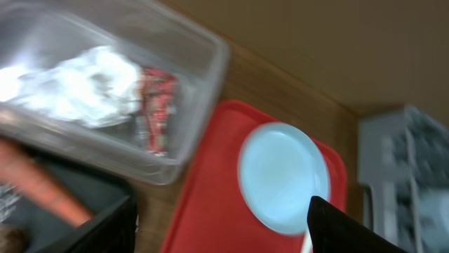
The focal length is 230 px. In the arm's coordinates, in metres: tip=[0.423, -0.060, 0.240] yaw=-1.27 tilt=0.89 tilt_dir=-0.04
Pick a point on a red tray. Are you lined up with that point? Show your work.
Red tray: pixel (217, 227)
Spot straight below the gripper: (153, 212)
Offset right in the image: about 0.093 m
Offset up in the image: about -0.020 m
Image right, in the arm's axes = (cos(yaw), sin(yaw)) = (cos(-1.27), sin(-1.27)) = (0.296, -0.955)
Image up, in the arm's axes = (-sin(yaw), cos(yaw)) = (0.955, 0.296)
Move = offset right * image right + offset up * image up = 0.093 * (0.296, -0.955) + (-0.020) * (0.955, 0.296) = (0.008, -0.095) m
New position = tip + move = (0.423, -0.060) + (0.008, -0.095) = (0.431, -0.155) m
Distance to move = sqrt(0.008^2 + (-0.095)^2) = 0.095 m
Lined up (within 0.02 m)? 0.095 >= 0.02, so no
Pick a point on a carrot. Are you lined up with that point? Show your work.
Carrot: pixel (21, 172)
Spot straight below the gripper: (153, 212)
Offset right in the image: about -0.146 m
Offset up in the image: about 0.038 m
Image right, in the arm's axes = (cos(yaw), sin(yaw)) = (cos(-1.27), sin(-1.27)) = (0.296, -0.955)
Image up, in the arm's axes = (-sin(yaw), cos(yaw)) = (0.955, 0.296)
Move = offset right * image right + offset up * image up = -0.146 * (0.296, -0.955) + 0.038 * (0.955, 0.296) = (-0.007, 0.151) m
New position = tip + move = (0.423, -0.060) + (-0.007, 0.151) = (0.416, 0.091) m
Distance to move = sqrt((-0.007)^2 + 0.151^2) = 0.151 m
Lined up (within 0.02 m)? 0.151 >= 0.02, so no
